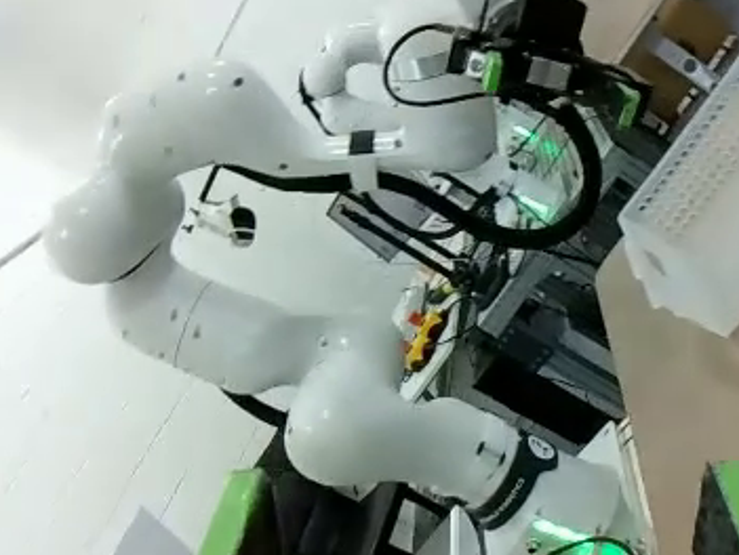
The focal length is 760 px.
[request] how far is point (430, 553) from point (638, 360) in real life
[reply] 0.59 m
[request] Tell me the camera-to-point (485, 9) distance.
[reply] 0.60 m
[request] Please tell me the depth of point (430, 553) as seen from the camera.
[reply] 1.15 m
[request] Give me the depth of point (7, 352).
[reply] 3.09 m
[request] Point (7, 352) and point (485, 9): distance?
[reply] 3.05 m
